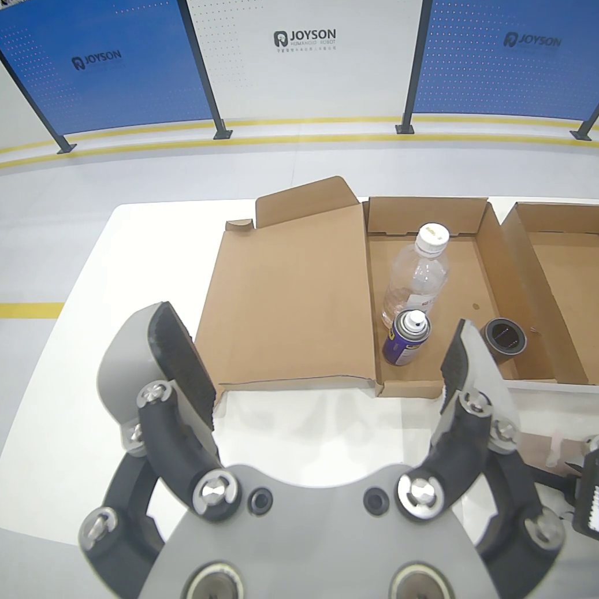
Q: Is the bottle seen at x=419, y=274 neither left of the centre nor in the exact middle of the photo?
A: yes
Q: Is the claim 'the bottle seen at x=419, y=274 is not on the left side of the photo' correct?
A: yes
